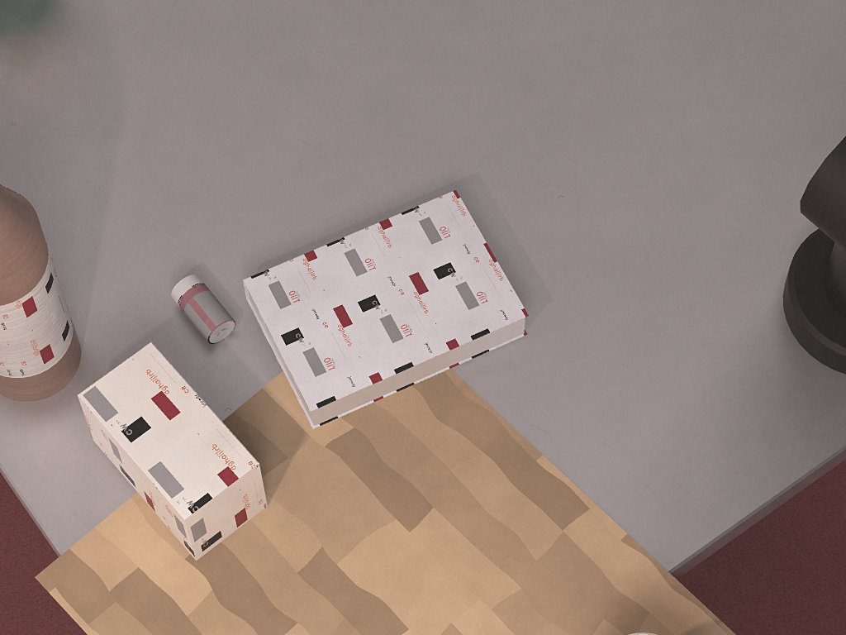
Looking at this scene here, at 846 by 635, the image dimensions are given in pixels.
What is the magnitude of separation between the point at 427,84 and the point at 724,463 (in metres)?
0.403

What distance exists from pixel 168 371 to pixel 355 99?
0.323 metres

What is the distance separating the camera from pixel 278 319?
1.593m

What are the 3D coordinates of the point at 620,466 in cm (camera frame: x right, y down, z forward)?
(14.6, 11.0, 156.8)

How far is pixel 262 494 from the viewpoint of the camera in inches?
60.31

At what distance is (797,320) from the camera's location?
5.227ft

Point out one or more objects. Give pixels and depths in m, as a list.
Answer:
- book (385,308): 1.596 m
- battery (203,308): 1.605 m

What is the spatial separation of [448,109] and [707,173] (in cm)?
21.5

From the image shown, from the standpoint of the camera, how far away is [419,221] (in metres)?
1.632

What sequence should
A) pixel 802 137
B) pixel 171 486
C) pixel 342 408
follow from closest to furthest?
1. pixel 171 486
2. pixel 342 408
3. pixel 802 137

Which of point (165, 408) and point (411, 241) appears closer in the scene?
point (165, 408)

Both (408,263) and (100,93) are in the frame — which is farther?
(100,93)

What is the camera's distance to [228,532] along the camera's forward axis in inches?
60.55

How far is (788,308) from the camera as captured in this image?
160.7cm

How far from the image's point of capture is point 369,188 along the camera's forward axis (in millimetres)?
1683

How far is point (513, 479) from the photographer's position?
156.3 cm

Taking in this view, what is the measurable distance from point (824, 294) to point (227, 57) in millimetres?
524

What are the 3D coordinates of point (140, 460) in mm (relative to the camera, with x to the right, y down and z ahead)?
(-198, 100, 1487)
